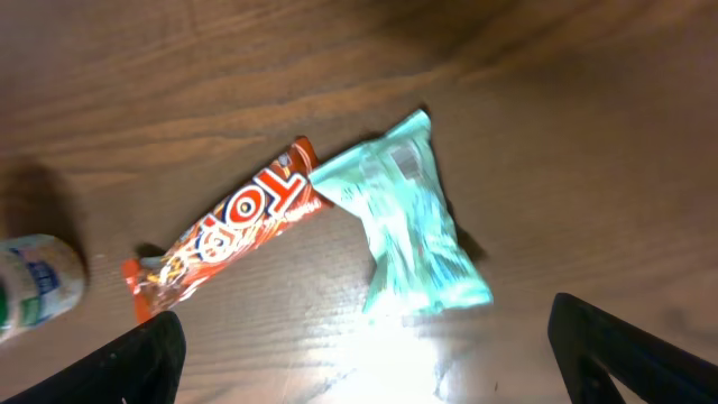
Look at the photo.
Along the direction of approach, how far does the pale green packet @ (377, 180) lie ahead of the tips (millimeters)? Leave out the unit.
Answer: 132
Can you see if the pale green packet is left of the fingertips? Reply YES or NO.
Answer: NO
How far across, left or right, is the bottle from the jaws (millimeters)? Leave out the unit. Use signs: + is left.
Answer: +220
